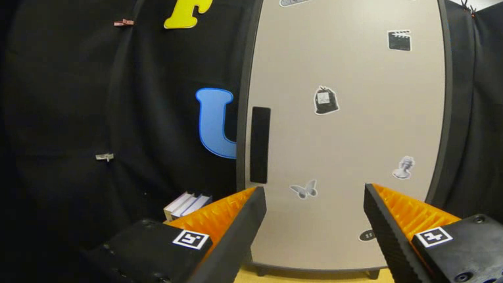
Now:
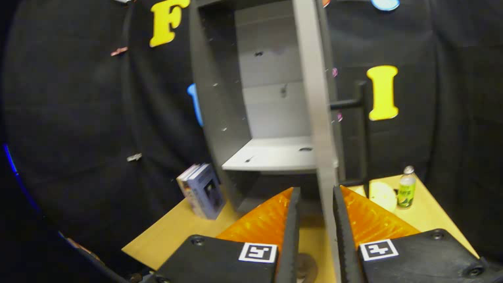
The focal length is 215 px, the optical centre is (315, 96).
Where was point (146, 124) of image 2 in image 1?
[136, 120]
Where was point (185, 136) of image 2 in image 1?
[177, 149]
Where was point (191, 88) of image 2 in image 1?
[200, 93]
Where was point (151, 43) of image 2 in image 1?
[165, 24]
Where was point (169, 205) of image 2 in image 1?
[136, 217]
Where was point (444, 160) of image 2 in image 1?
[454, 214]
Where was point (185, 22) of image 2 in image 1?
[218, 14]
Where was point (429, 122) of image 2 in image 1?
[450, 175]
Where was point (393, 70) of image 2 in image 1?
hidden
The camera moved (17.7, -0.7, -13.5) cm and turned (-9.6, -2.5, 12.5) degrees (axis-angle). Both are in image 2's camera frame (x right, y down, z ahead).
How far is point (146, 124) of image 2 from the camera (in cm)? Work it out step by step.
Same point in image 1: (136, 120)
Lens distortion: too large to triangulate
Depth by eye ≈ 86.8 cm
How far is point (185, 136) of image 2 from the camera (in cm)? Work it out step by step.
Same point in image 1: (177, 149)
Lens distortion: too large to triangulate
Depth by eye ≈ 90.0 cm
